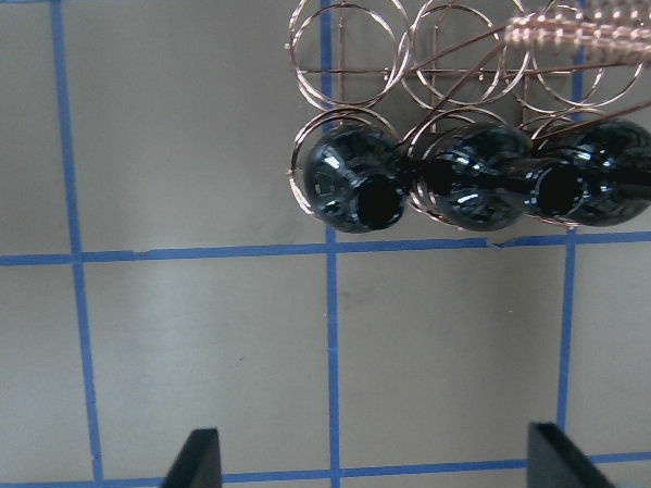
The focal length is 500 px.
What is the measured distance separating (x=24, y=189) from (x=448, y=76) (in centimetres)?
40.7

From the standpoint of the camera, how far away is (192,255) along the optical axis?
0.484 metres

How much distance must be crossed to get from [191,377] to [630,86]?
1.653ft

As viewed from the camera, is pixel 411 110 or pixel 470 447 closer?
pixel 411 110

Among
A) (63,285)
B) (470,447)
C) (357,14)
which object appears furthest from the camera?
(470,447)

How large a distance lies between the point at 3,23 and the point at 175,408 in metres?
0.390

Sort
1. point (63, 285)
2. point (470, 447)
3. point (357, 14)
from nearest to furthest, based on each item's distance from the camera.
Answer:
point (357, 14) → point (63, 285) → point (470, 447)

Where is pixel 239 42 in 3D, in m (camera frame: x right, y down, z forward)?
(-0.077, -0.181, 0.456)

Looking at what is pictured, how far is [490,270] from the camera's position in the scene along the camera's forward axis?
491 mm

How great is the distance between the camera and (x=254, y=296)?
0.491 meters

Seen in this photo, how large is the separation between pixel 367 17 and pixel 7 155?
35.4cm

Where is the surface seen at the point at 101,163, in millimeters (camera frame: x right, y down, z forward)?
(-207, -74, 470)

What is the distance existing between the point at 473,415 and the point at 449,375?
0.052 m

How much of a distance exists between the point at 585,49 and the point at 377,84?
0.314m

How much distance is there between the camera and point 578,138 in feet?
1.068

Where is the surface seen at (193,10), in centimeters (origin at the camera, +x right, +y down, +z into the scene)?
(-11.7, -20.8, 45.1)

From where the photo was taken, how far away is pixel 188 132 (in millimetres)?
467

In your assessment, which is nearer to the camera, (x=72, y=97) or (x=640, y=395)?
(x=72, y=97)

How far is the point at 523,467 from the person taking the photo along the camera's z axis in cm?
52.3

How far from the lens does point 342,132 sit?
0.317 m

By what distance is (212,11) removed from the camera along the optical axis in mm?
451

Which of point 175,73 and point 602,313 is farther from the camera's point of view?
point 602,313

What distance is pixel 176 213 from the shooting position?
478 millimetres
